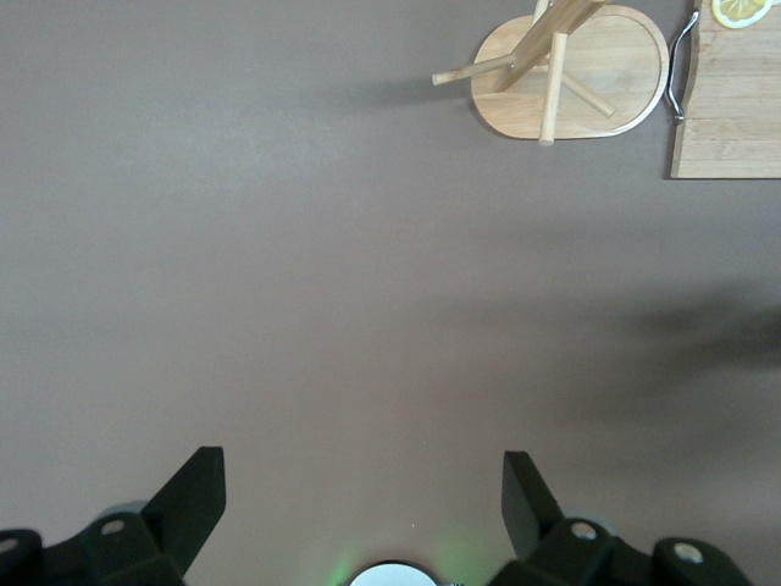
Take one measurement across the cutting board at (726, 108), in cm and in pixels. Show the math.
Real size: about 15.9 cm
Edge pixels: (726, 28), (726, 177)
Apparent size = 177 - 28 = 149 px
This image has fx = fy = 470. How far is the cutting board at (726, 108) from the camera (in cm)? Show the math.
Distance from the camera = focal length * real size / apparent size = 470 * 15.9 / 149 = 50.2 cm
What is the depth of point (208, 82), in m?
0.548
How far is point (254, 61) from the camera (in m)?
0.542
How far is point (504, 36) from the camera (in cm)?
52.1
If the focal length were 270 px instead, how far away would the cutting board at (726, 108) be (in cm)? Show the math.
Distance from the camera = focal length * real size / apparent size = 270 * 15.9 / 149 = 28.8 cm
